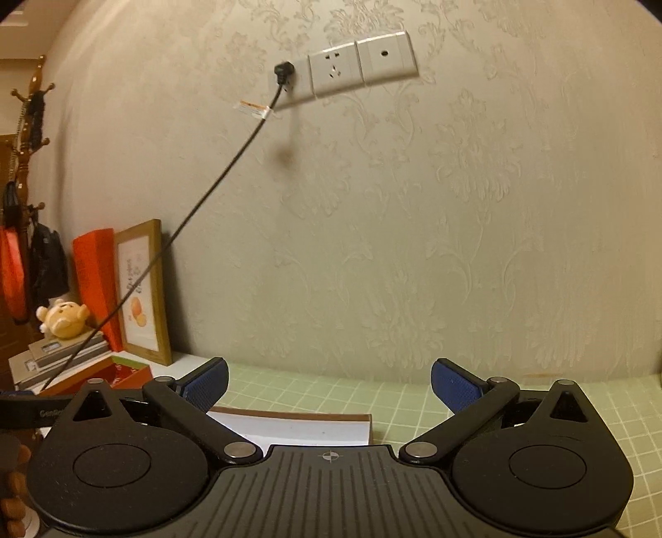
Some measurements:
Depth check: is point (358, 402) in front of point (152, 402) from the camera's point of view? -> Nope
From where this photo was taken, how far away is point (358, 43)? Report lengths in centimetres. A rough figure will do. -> 39 cm
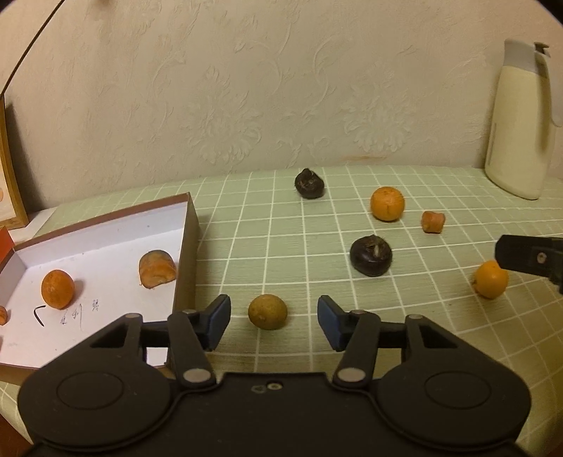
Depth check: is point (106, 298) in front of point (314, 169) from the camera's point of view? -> Yep
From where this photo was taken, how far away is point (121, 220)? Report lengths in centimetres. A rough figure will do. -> 28 cm
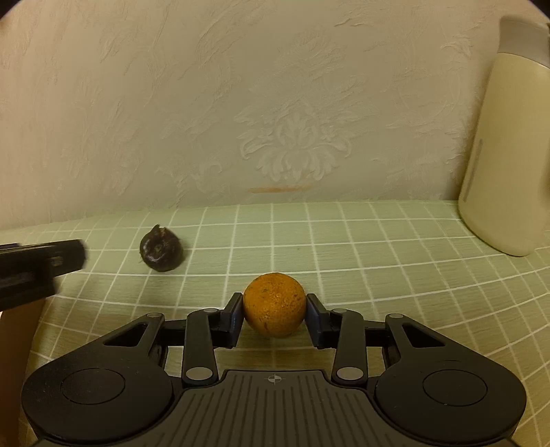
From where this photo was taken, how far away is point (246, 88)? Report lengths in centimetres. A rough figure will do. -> 24 cm
